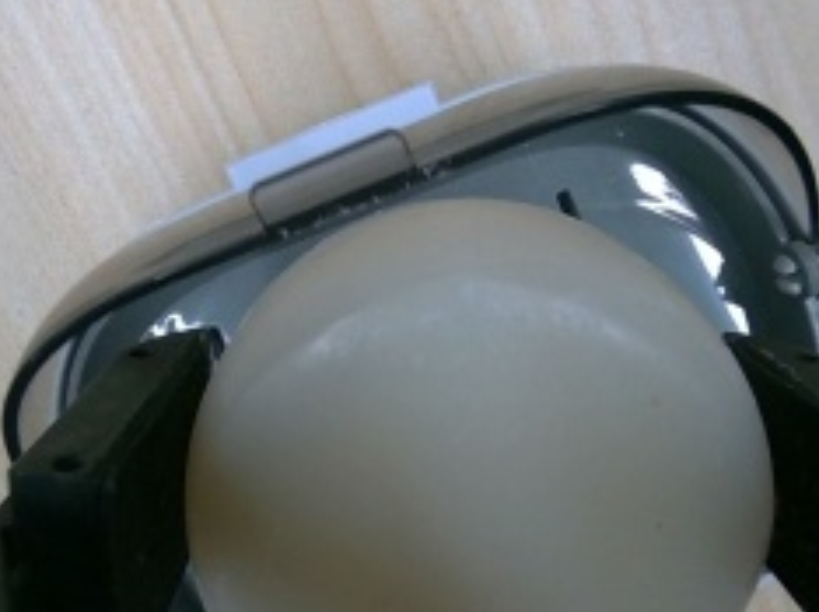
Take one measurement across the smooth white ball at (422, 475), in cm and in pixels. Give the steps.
Actual span: about 6.1 cm
Endpoints: (190, 475), (768, 475)
Apparent span = 768 - 190 = 578 px
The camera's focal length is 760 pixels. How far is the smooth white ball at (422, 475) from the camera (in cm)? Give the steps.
Depth = focal length * actual span / apparent span = 760 * 6.1 / 578 = 8.0 cm
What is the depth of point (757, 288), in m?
0.138
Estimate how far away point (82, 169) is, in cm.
15.5
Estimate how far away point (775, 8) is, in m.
0.150
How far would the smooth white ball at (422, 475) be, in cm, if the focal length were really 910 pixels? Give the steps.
Depth = focal length * actual span / apparent span = 910 * 6.1 / 578 = 9.6 cm
